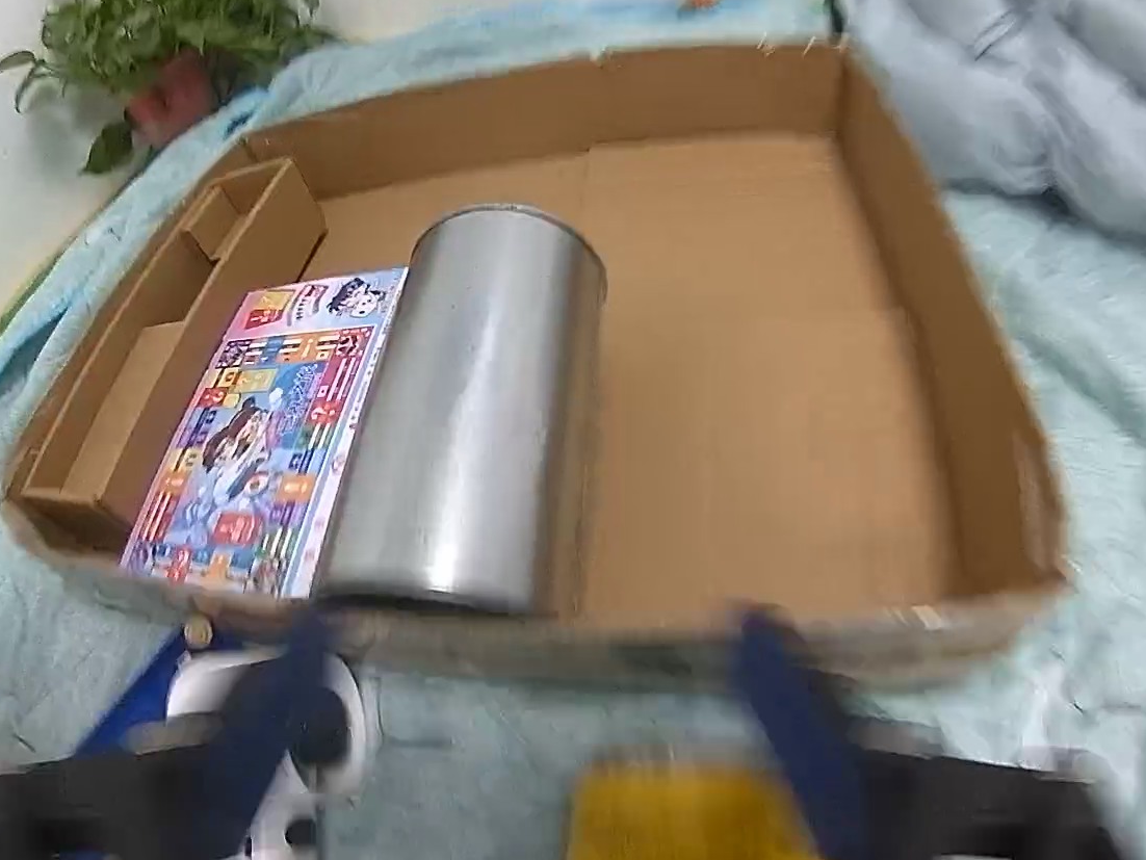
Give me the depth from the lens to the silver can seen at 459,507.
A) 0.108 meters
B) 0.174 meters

B

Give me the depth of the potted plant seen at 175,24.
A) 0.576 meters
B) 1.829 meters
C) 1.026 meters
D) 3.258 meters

A

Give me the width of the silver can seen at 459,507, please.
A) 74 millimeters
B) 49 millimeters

A

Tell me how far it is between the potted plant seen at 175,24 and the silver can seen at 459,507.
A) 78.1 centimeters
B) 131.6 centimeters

A

